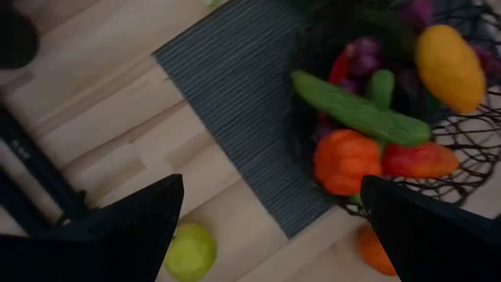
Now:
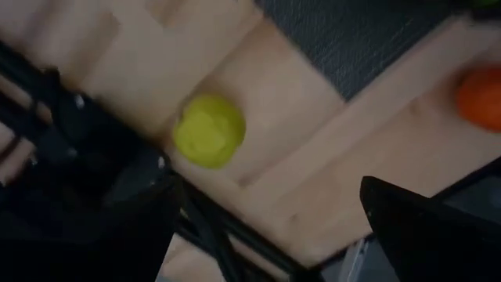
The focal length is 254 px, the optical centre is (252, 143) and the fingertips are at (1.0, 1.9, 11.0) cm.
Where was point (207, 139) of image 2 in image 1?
[190, 259]
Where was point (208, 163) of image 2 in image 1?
[187, 277]
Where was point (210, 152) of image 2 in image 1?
[190, 269]
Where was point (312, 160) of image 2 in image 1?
out of view
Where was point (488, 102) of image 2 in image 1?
[373, 253]
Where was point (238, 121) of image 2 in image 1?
[212, 247]
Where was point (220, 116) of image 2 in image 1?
[202, 243]
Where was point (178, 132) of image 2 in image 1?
[169, 251]
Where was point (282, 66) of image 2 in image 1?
[247, 210]
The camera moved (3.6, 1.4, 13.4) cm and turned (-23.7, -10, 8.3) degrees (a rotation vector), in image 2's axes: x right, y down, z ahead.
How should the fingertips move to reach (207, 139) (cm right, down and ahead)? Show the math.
Match in image 1: (190, 259)
Lens distortion: small
Without the rotation = (190, 259) rotated by (23.7, 10, -8.3) degrees = (248, 149)
Disparity in x = 248 − 207 = 41 px
Pixels from centre = 248 − 252 = -4 px
Depth = (focal length × move right − pixels from centre × move ahead) / disparity = (254 × 3.6 − (-4) × 13.4) / 41 = (914.4 − (-53.6)) / 41 = 968 / 41 = 23.6 cm
Right of the camera = (x − centre x) × depth / focal length = (207 − 252) × 23.6 / 254 = -4.2 cm
Down from the camera = (y − centre y) × depth / focal length = (139 − 143) × 23.6 / 254 = -0.4 cm
Offset = (right, down, depth) − fingertips = (-4.2, -0.4, 23.6) − (1.0, 1.9, 11.0) = (-5.2, -2.3, 12.6) cm
Between the fingers? no
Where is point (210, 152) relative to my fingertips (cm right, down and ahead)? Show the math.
Match in image 1: (190, 269)
Lens distortion: small
Without the rotation = (190, 269) rotated by (23.7, 10, -8.3) degrees = (249, 157)
Disparity in x = 249 − 210 = 39 px
Pixels from centre = 249 − 252 = -3 px
Depth = (focal length × move right − pixels from centre × move ahead) / disparity = (254 × 3.6 − (-3) × 13.4) / 39 = (914.4 − (-40.2)) / 39 = 954.6 / 39 = 24.5 cm
Right of the camera = (x − centre x) × depth / focal length = (210 − 252) × 24.5 / 254 = -4.1 cm
Down from the camera = (y − centre y) × depth / focal length = (152 − 143) × 24.5 / 254 = 0.9 cm
Offset = (right, down, depth) − fingertips = (-4.1, 0.9, 24.5) − (1.0, 1.9, 11.0) = (-5.1, -1.0, 13.5) cm
Between the fingers? no
